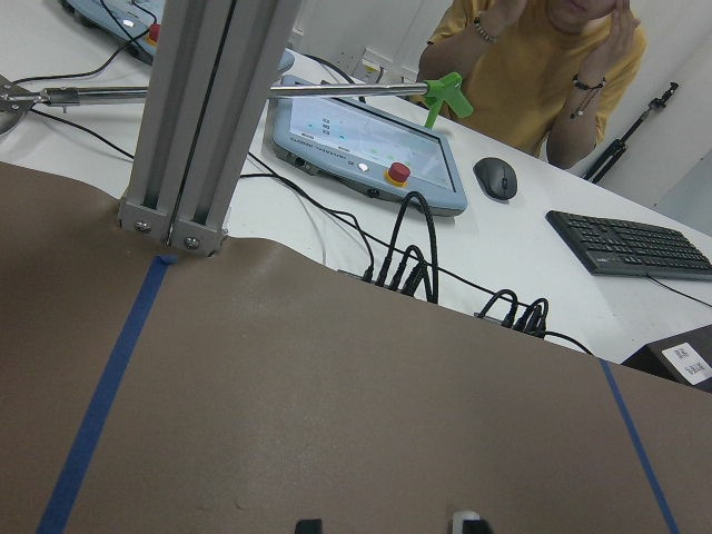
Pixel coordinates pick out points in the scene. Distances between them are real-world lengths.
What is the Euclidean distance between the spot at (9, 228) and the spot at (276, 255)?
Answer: about 172 millimetres
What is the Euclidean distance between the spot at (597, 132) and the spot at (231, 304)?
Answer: about 1130 millimetres
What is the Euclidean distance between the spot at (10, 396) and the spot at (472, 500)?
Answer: about 263 millimetres
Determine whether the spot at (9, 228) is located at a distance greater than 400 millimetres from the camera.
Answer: no
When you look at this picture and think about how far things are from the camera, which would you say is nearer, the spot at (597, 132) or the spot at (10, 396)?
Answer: the spot at (10, 396)
